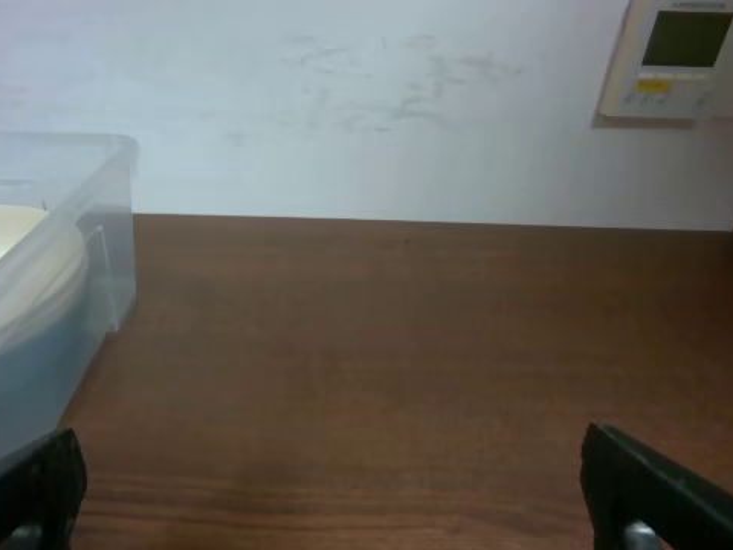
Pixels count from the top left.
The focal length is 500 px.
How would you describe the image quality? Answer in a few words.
Slightly blurry and rather dim.
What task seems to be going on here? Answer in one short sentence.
No clear task is visible, as the open gripper is just facing a mostly bare brown surface.
Quick check: how far is the white wall at (x=293, y=92) from the surface at (x=442, y=326)? Reply in plain English.
Between the white wall at (x=293, y=92) and the surface at (x=442, y=326), the distance is 30.8 cm.
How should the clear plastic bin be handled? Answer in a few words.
Grip the rim gently, keep it level.
How far into the scene is the surface at (x=87, y=214), counting from the camera? Reply in plain English.
Relative to the camera, the surface at (x=87, y=214) sits at a depth of 30.5 cm.
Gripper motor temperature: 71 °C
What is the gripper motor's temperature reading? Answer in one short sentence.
The gripper motor temperature reads 71 °C.
What's the distance from my viewpoint to the white wall at (x=293, y=92)? Reply in plain English.
Looking through the camera, the white wall at (x=293, y=92) is about 54.8 cm away.
